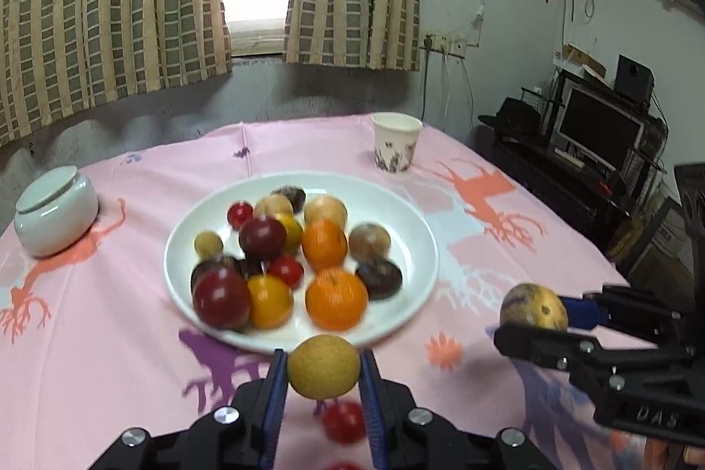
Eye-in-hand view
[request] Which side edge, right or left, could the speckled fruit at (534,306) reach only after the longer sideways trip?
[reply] Left
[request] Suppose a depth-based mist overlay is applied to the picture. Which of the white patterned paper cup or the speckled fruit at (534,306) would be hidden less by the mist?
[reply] The speckled fruit
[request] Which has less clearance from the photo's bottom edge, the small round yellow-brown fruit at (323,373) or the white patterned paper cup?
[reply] The small round yellow-brown fruit
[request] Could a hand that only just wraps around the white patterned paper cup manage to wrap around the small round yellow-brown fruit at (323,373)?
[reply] Yes
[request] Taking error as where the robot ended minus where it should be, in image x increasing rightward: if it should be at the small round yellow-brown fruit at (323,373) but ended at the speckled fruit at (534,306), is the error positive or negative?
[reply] Positive
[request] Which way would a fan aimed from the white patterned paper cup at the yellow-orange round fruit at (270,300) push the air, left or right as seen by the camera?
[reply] Left
